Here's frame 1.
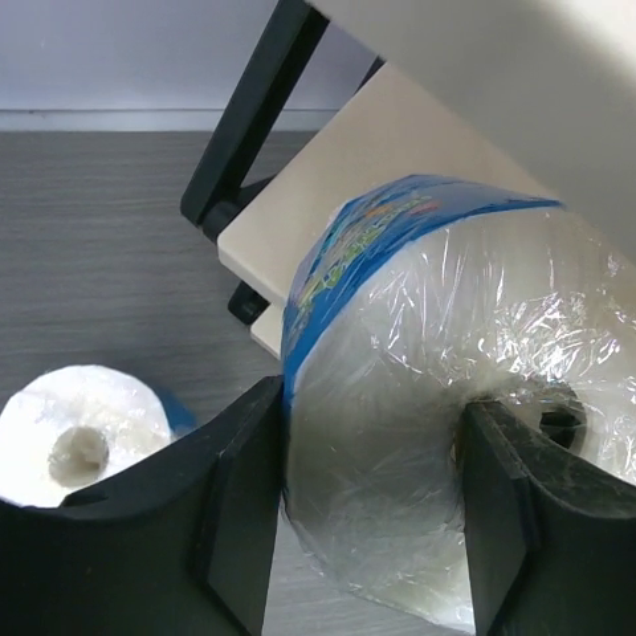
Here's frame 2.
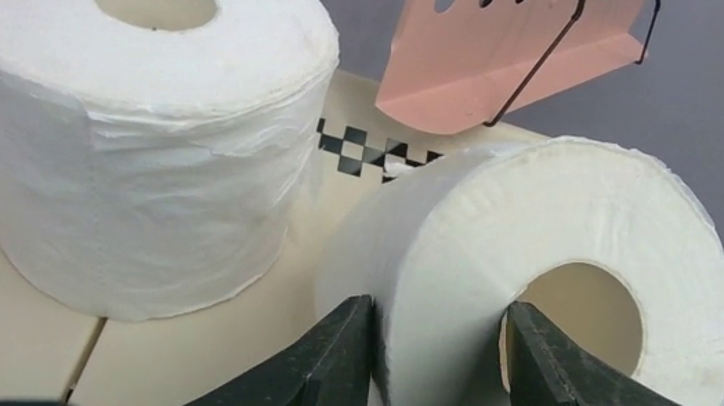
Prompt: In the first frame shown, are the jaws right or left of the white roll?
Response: right

